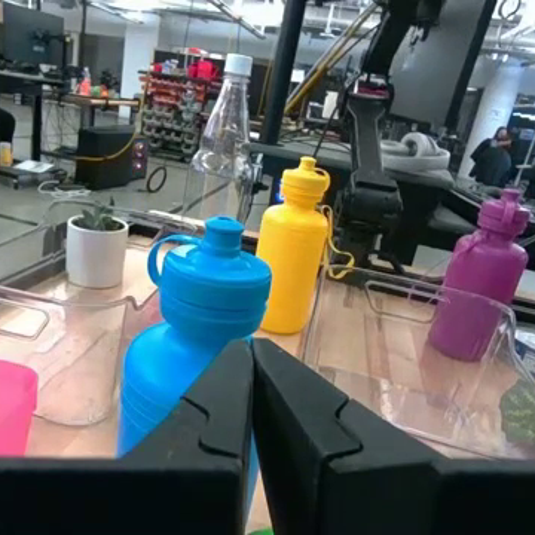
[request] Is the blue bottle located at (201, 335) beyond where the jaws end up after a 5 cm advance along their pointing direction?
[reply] yep
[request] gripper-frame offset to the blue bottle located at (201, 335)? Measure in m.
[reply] It's 0.013 m to the left, 0.033 m down and 0.074 m forward.
